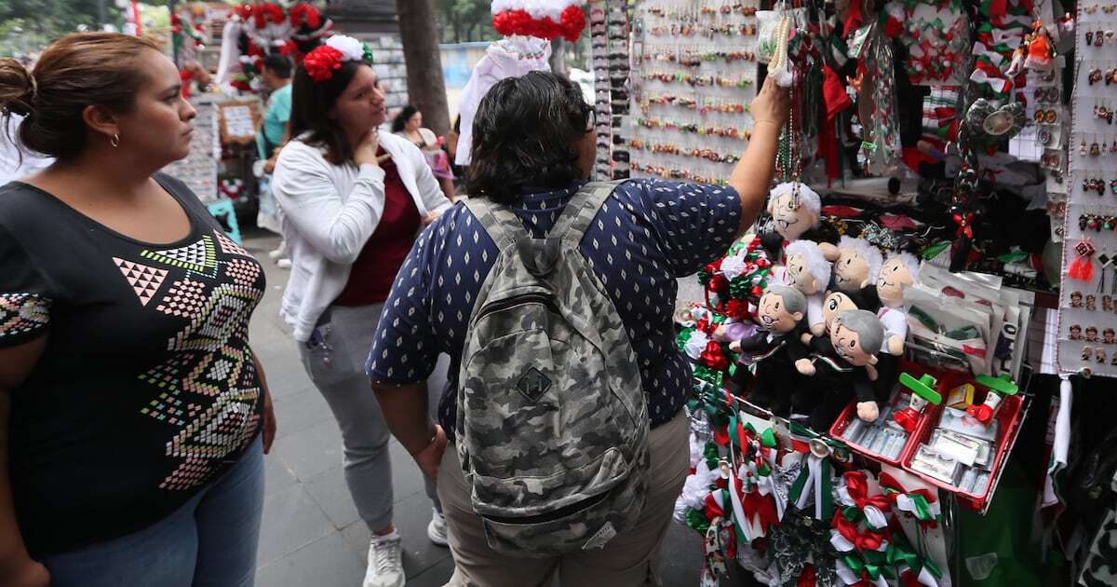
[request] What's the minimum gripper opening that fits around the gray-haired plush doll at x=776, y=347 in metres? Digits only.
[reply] 0.13
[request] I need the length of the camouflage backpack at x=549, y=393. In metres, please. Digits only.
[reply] 0.39
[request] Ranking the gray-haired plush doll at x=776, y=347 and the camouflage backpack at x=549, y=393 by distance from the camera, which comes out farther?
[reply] gray-haired plush doll
